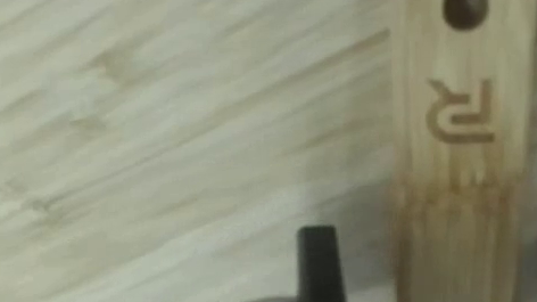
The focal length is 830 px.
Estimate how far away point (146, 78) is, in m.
0.165
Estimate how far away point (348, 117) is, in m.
0.168
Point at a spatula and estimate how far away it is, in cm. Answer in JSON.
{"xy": [460, 165], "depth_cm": 15.2}
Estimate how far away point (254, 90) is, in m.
0.165
